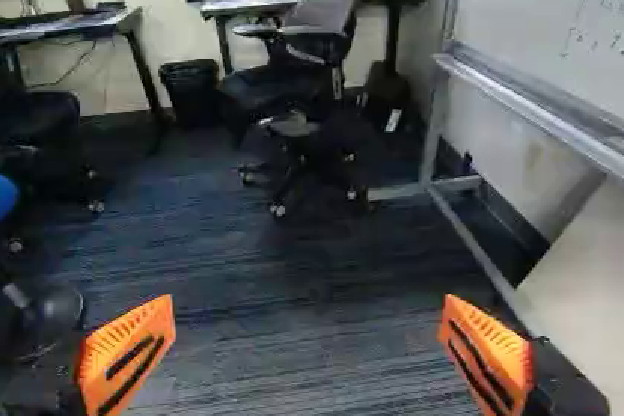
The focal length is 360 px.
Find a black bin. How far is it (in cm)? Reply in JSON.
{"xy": [189, 82], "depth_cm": 232.8}
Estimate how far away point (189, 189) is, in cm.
192.3
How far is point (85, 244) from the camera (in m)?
1.61
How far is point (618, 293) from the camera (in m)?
0.84
